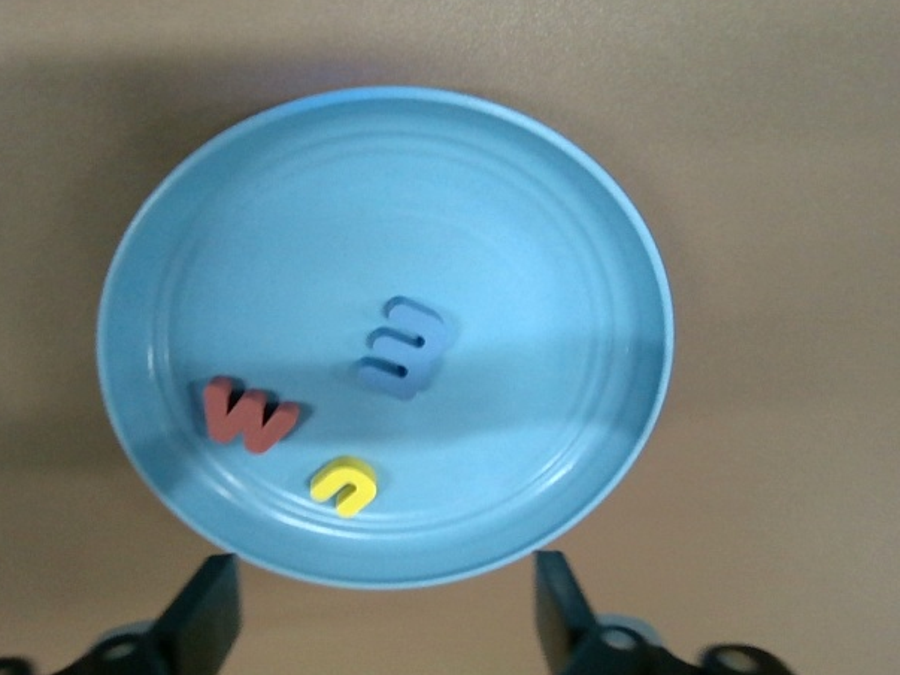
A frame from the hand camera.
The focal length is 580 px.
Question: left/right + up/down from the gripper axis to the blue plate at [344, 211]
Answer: Left: 1.5cm, up: 10.3cm.

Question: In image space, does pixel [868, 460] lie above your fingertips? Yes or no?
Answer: Yes.

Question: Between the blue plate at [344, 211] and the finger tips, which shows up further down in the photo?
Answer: The finger tips.

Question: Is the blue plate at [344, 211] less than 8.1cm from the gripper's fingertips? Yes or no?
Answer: No.

